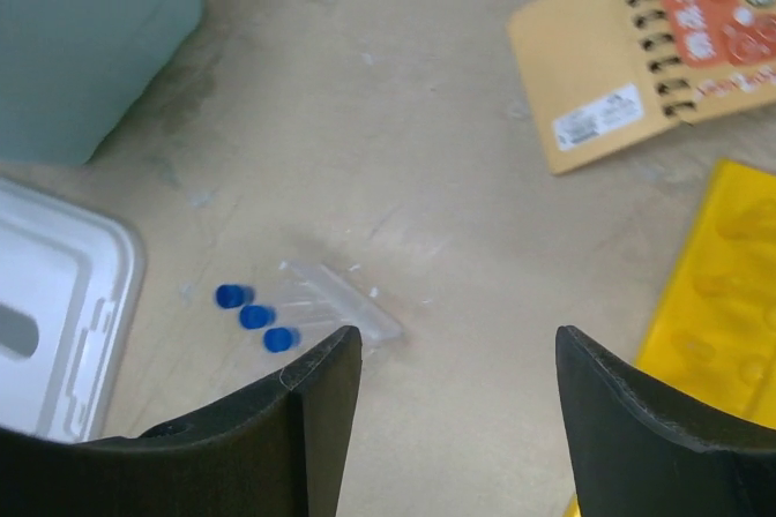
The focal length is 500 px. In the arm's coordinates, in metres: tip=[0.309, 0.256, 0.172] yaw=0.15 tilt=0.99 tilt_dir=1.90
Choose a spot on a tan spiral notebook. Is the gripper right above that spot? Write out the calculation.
Tan spiral notebook: at (639, 66)
Where the gripper would land: (529, 327)
Offset right in the picture ≈ 0.064 m
Offset up in the picture ≈ 0.139 m
Picture right, in the arm's axes = (cos(yaw), sin(yaw)) = (cos(0.15), sin(0.15)) = (0.989, 0.149)
Picture up, in the arm's axes = (-sin(yaw), cos(yaw)) = (-0.149, 0.989)
Move = offset right × picture right + offset up × picture up = 0.064 × (0.989, 0.149) + 0.139 × (-0.149, 0.989) = (0.043, 0.147) m
Target = tip + move = (0.309, 0.256) + (0.043, 0.147) = (0.352, 0.403) m
Length of the move = √(0.043² + 0.147²) = 0.153 m
Lined up (within 0.02 m)? 0.153 ≥ 0.02, so no
